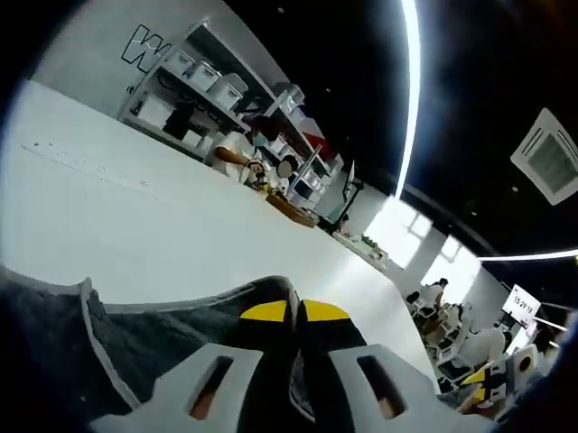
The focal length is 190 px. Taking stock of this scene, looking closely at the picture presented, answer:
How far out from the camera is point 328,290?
1.189 ft

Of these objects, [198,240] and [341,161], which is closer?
[198,240]

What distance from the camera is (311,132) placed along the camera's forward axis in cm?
388.8

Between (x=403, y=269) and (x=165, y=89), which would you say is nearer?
(x=165, y=89)

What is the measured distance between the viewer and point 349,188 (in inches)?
76.60

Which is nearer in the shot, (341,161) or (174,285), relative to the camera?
(174,285)

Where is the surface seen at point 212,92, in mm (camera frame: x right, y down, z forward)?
(-853, -1319, 1600)

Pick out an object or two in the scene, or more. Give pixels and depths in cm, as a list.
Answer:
- white table (163, 225): 20.2 cm

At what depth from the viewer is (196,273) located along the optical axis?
169 mm

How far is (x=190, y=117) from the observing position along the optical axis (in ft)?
5.891

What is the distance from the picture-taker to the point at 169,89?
1569 millimetres

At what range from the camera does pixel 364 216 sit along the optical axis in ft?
16.527

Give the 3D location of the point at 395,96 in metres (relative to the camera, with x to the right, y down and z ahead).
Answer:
(1.404, -1.640, 1.957)

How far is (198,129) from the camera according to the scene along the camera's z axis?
7.169ft

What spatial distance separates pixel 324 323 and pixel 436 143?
3341mm

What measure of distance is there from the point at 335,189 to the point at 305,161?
163.7 cm

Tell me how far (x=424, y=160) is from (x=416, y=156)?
176 mm

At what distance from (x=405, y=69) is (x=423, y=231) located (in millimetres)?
4397
